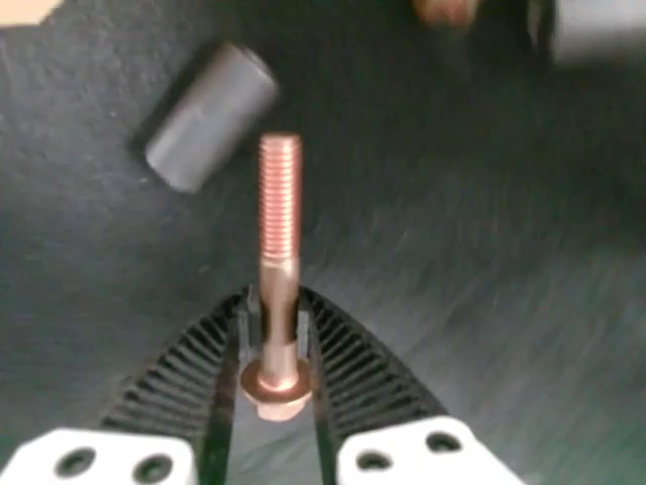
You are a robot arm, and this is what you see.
How far into the scene is the point at (523, 40), counting from the camera? 11.2 centimeters or so.
How far is the point at (338, 401) from where the picture was taken? 8.8 centimeters or so.
Depth to the point at (102, 211), please. It's about 13.6 centimeters away.
Find the distance between the point at (390, 184) and the camera. About 12.9 centimeters.
Next: the point at (289, 270) or the point at (540, 231), which is closer to the camera? Pretty sure it's the point at (289, 270).
The point at (151, 85) is how far from the camera? Somewhere near 12.0 centimeters.
need distance the point at (289, 270) to the point at (390, 184) roughly 4.0 centimeters
